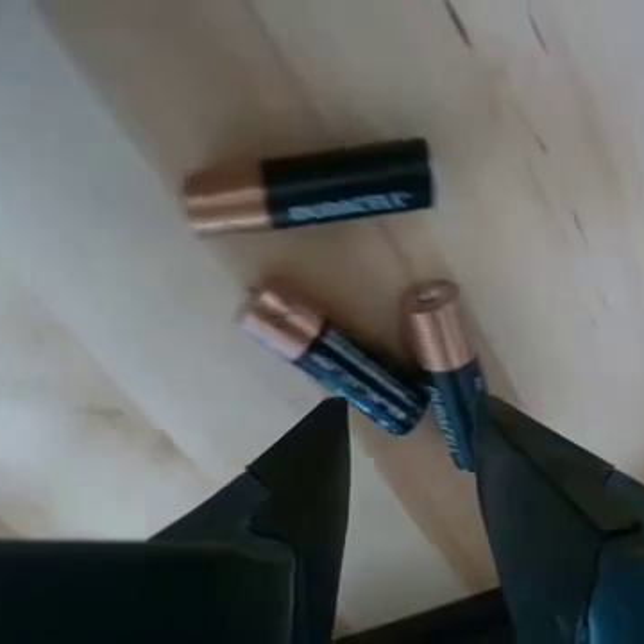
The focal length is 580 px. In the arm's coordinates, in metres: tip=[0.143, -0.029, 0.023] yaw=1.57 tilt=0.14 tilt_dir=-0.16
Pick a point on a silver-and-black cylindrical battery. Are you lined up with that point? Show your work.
Silver-and-black cylindrical battery: at (283, 322)
Spot straight below the gripper: (399, 340)
Gap right in the image ≈ -0.026 m
Gap up in the image ≈ 0.010 m
Image right, in the arm's axes = (cos(yaw), sin(yaw)) = (cos(1.57), sin(1.57)) = (0.001, 1.000)
Image up, in the arm's axes = (-sin(yaw), cos(yaw)) = (-1.000, 0.001)
Move = gap right · image right + gap up · image up = -0.026 · (0.001, 1.000) + 0.010 · (-1.000, 0.001) = (-0.010, -0.026) m
Goal = tip + move = (0.143, -0.029) + (-0.010, -0.026) = (0.133, -0.055) m
Distance to move = √((-0.010)² + (-0.026)²) = 0.028 m
Lined up (within 0.02 m)? 0.028 ≥ 0.02, so no
